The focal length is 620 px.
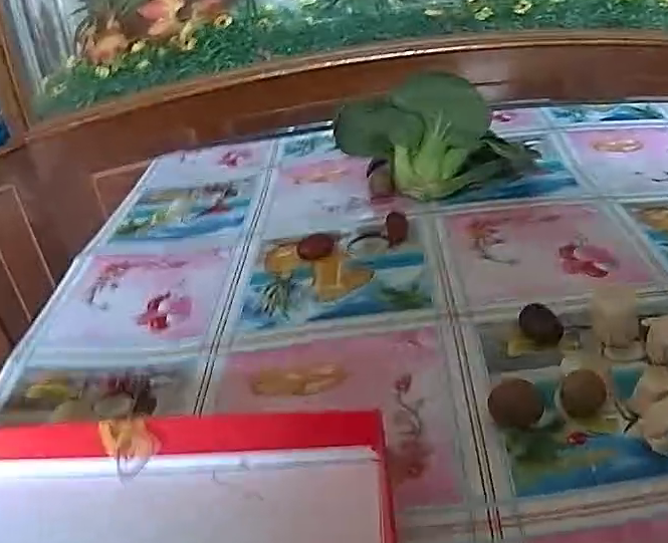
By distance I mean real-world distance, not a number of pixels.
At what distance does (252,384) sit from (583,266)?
8.90 inches

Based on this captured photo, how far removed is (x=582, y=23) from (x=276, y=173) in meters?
1.04

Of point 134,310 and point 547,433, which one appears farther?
point 134,310

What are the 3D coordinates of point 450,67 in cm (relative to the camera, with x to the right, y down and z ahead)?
(24.4, -45.0, 128.0)

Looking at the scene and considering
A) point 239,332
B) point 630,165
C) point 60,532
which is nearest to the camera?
point 60,532

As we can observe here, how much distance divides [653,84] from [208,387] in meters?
1.35

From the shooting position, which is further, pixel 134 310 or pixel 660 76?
pixel 660 76

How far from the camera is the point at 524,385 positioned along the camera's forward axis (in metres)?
0.27

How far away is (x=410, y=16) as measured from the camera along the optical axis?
130.8cm

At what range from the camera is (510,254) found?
41.3 centimetres

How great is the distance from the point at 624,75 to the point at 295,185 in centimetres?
105.3

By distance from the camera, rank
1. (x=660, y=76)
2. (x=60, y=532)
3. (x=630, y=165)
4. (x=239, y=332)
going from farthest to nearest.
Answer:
(x=660, y=76)
(x=630, y=165)
(x=239, y=332)
(x=60, y=532)

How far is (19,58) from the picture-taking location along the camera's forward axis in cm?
130.2

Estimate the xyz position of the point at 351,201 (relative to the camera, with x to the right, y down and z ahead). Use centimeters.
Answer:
(1.4, -6.1, 53.2)

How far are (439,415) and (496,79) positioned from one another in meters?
1.16

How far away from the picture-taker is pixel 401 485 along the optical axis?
258 millimetres

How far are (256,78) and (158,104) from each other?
22.5 cm

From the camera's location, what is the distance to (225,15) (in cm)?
130.2

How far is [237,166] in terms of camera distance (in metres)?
0.65

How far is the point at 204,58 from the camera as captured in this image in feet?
4.37

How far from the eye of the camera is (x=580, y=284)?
368 mm

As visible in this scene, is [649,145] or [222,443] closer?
[222,443]

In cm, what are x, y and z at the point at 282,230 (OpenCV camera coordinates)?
(-4.1, -3.4, 50.2)
